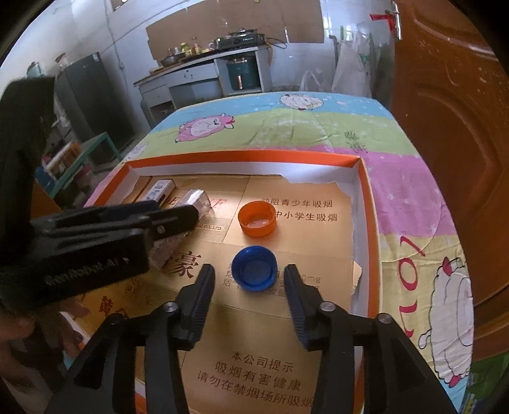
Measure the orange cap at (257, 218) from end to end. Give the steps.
Physical span ≈ 3.0 cm
Edges: (238, 219), (275, 218)
Span in the image = √((275 - 238)² + (219 - 218)²) = 37 px
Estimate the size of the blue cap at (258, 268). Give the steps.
Physical span ≈ 3.0 cm
Edges: (231, 268), (277, 268)
Span in the image = 277 - 231 = 46 px
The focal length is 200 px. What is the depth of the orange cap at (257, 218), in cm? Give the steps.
Depth = focal length × physical span / span in the image = 200 × 3.0 / 37 = 16.2 cm
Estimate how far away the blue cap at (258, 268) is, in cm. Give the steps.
Depth = focal length × physical span / span in the image = 200 × 3.0 / 46 = 13.0 cm
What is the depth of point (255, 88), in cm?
133.7
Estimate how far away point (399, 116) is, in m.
0.557
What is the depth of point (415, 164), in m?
0.184
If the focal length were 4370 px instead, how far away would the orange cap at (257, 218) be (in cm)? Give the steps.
Depth = focal length × physical span / span in the image = 4370 × 3.0 / 37 = 354.3 cm
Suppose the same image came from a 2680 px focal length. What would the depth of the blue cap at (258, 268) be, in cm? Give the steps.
Depth = focal length × physical span / span in the image = 2680 × 3.0 / 46 = 174.8 cm
